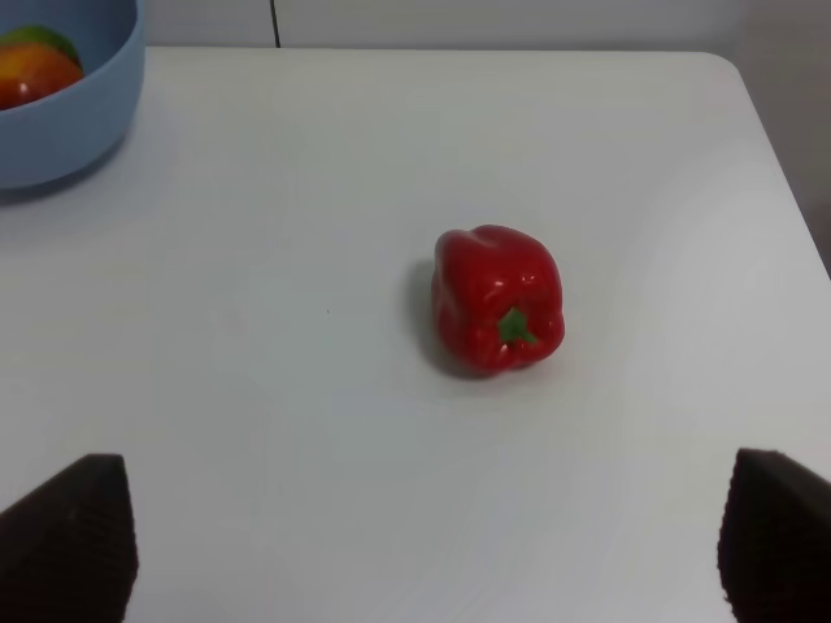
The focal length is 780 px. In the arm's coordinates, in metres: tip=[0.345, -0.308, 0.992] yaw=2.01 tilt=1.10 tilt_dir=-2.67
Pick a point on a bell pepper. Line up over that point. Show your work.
Bell pepper: pixel (499, 317)
Going straight down, the gripper lands: below the picture
Error right in the picture ≈ 0.028 m
Error up in the picture ≈ 0.221 m
Picture right, in the arm's axes = (cos(yaw), sin(yaw)) = (cos(2.01), sin(2.01)) = (-0.425, 0.905)
Picture up, in the arm's axes = (-sin(yaw), cos(yaw)) = (-0.905, -0.425)
Move = error right × picture right + error up × picture up = 0.028 × (-0.425, 0.905) + 0.221 × (-0.905, -0.425) = (-0.212, -0.069) m
Target = tip + move = (0.345, -0.308) + (-0.212, -0.069) = (0.133, -0.377) m
Distance to move = √((-0.212)² + (-0.069)²) = 0.223 m
Lined up already (within 0.02 m)? 0.223 ≥ 0.02, so no
